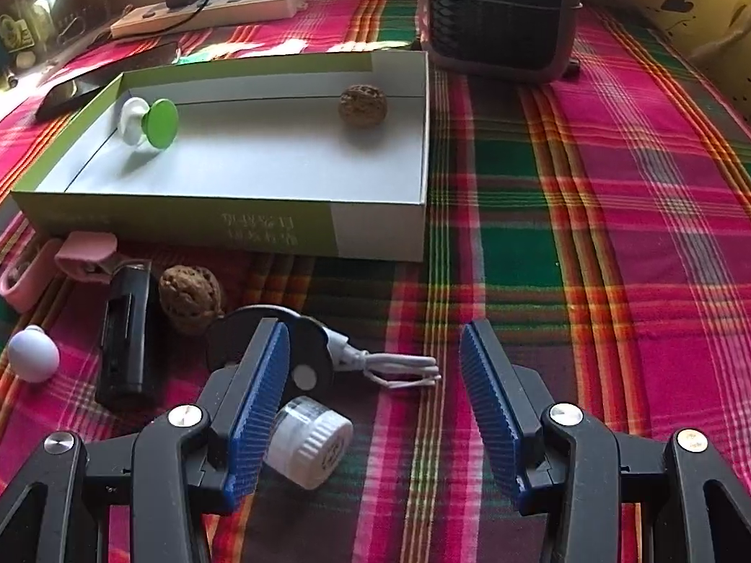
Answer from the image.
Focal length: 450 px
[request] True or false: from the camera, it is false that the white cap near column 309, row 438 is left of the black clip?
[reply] true
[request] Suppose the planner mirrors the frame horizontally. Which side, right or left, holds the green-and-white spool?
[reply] right
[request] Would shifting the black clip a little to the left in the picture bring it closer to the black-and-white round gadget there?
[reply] no
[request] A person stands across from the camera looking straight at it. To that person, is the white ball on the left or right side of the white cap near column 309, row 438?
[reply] right
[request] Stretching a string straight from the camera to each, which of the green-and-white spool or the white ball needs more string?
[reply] the green-and-white spool
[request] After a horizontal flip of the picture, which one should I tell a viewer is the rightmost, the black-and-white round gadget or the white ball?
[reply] the white ball
